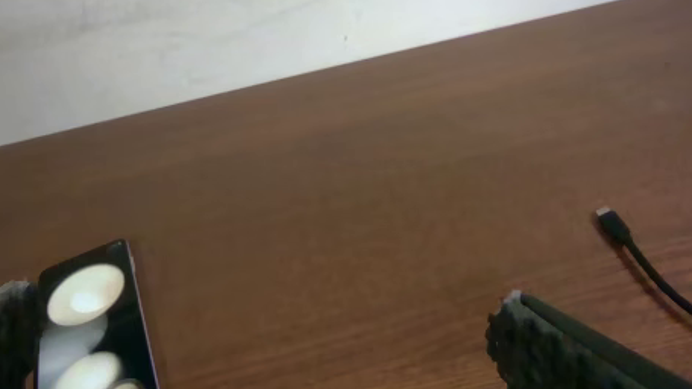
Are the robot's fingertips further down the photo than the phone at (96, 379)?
no
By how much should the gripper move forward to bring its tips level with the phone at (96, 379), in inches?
5.1 in
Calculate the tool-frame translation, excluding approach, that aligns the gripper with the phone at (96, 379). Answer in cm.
left 10.8 cm; down 18.4 cm
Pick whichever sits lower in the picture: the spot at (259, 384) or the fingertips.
the spot at (259, 384)
